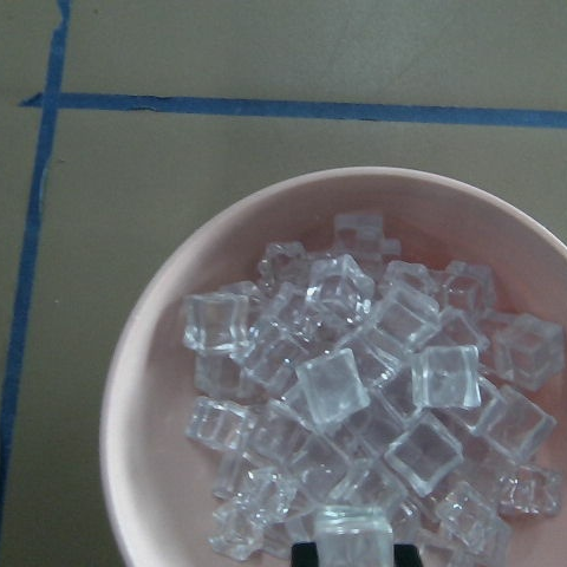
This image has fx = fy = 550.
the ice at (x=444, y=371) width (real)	25 mm.
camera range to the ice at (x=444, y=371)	213 mm.
